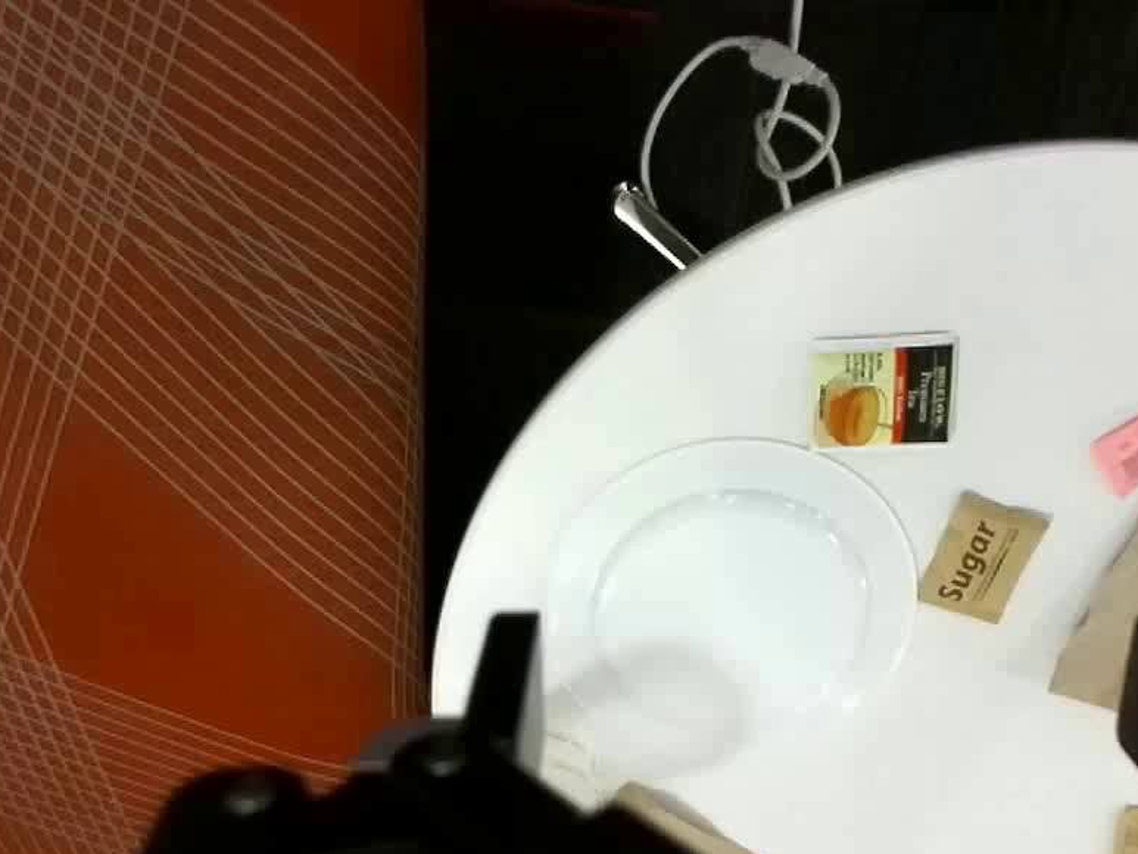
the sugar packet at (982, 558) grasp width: 46 millimetres
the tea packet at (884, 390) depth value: 496 millimetres
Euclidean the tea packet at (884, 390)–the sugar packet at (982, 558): 106 millimetres
